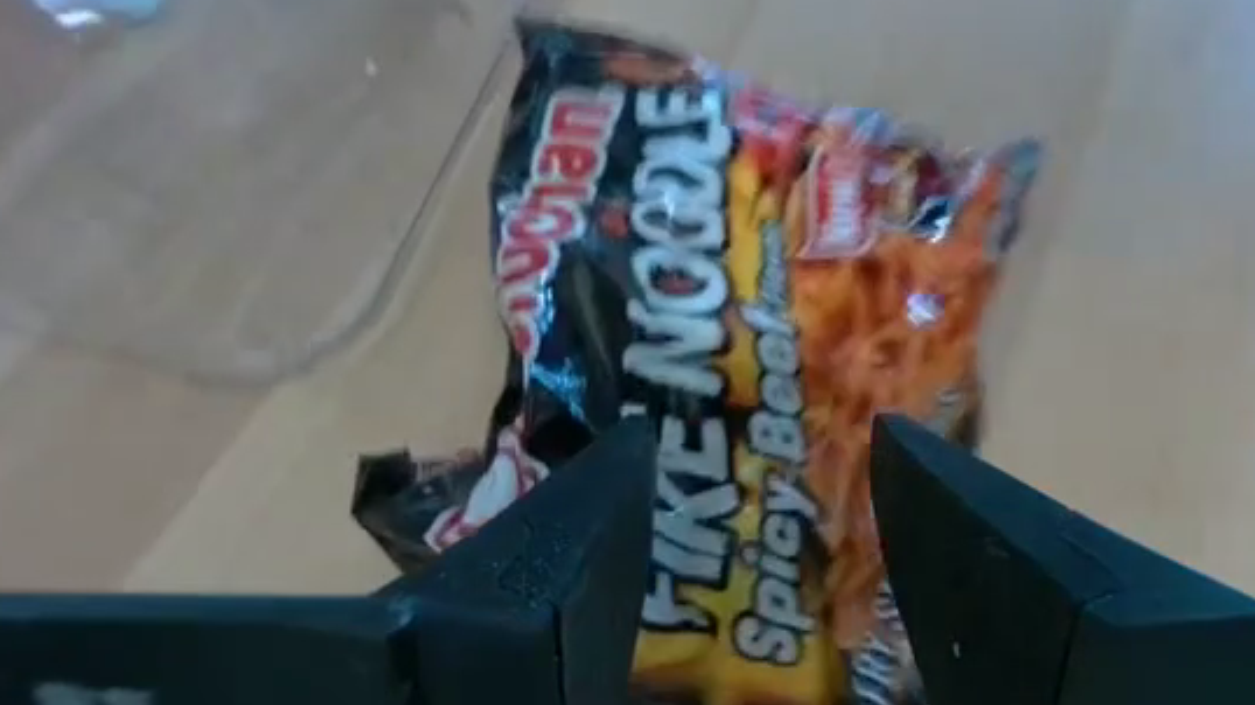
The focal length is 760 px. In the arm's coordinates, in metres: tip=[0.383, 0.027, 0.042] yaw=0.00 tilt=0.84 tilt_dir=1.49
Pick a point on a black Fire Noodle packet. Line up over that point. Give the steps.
Black Fire Noodle packet: pixel (731, 351)
Going straight down, the gripper lands at: (750, 461)
Error right in the picture ≈ -0.003 m
Error up in the picture ≈ 0.018 m
Picture right, in the arm's axes = (cos(yaw), sin(yaw)) = (cos(0.00), sin(0.00)) = (1.000, 0.000)
Picture up, in the arm's axes = (-sin(yaw), cos(yaw)) = (0.000, 1.000)
Move = error right * picture right + error up * picture up = -0.003 * (1.000, 0.000) + 0.018 * (0.000, 1.000) = (-0.003, 0.018) m
Goal = tip + move = (0.383, 0.027) + (-0.003, 0.018) = (0.380, 0.045) m
Distance to move = sqrt((-0.003)^2 + 0.018^2) = 0.018 m
Already lined up (within 0.02 m)? 0.018 < 0.02, so yes
